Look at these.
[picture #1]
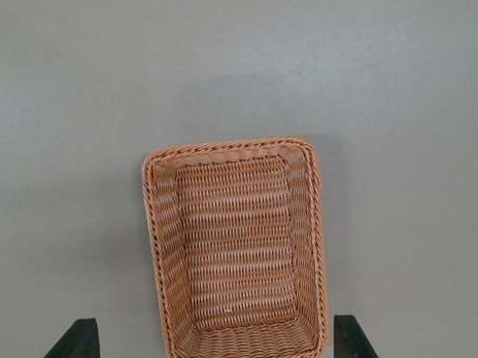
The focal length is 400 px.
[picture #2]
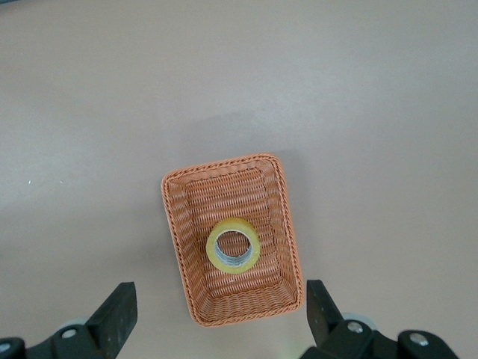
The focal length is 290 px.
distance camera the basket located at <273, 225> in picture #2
24.6 inches.
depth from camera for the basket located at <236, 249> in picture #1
24.3 inches.
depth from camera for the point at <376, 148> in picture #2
24.1 inches.
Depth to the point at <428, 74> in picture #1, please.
22.5 inches.
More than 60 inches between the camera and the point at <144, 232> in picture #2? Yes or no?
No.
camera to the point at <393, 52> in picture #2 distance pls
23.1 inches.
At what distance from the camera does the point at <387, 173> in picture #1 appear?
23.5 inches.
